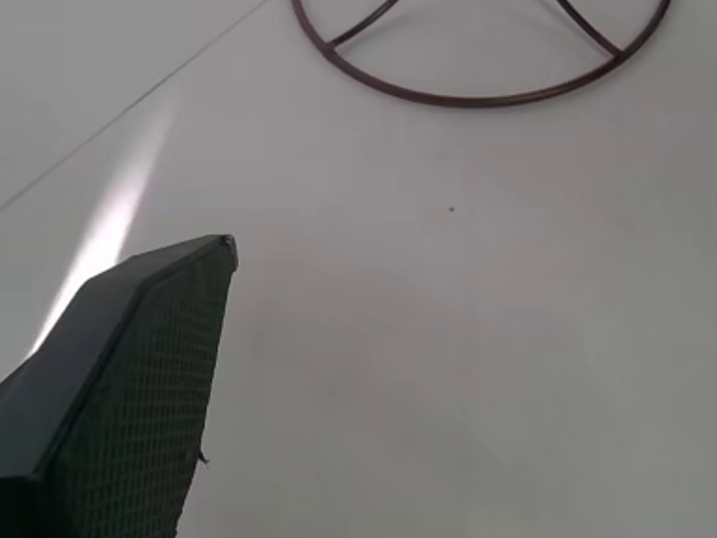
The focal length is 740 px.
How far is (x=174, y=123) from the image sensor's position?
272mm

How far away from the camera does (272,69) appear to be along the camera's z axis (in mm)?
275

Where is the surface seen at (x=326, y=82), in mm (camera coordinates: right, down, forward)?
(-12, -69, 267)

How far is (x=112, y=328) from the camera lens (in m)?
0.072

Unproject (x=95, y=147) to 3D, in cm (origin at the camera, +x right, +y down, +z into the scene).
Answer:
(-9.6, -4.5, 27.4)

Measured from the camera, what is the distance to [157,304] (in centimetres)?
7.8

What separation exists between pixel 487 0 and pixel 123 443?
0.794ft

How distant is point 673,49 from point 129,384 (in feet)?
0.779

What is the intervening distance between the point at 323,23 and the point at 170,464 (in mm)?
230

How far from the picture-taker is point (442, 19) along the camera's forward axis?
10.61 inches

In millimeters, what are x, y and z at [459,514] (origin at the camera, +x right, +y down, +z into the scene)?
(23, 57, 173)

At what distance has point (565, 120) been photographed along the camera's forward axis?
242mm

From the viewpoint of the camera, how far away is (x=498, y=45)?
0.260m

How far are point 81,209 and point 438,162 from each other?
0.413 feet

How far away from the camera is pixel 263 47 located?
280 mm

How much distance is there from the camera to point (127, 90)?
28.3 centimetres

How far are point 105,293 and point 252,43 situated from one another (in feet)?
0.735
